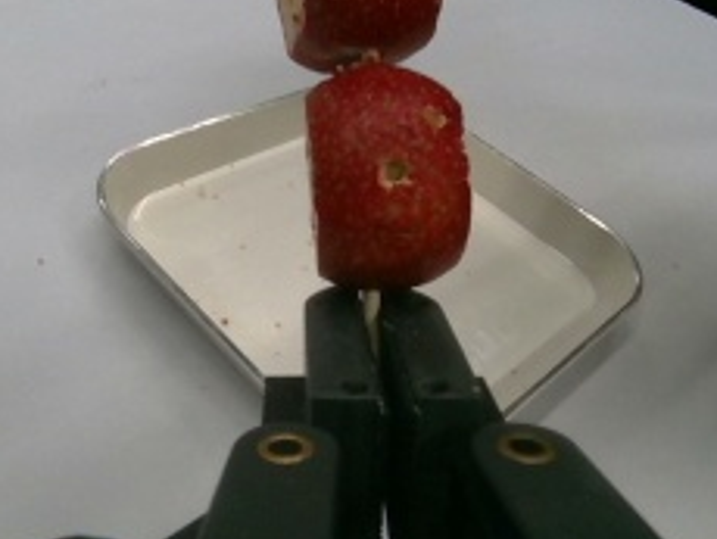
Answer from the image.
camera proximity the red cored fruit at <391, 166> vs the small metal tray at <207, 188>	the red cored fruit
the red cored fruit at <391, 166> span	1.2 inches
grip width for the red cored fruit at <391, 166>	0.8 inches
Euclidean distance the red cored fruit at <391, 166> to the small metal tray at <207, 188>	6.8 inches
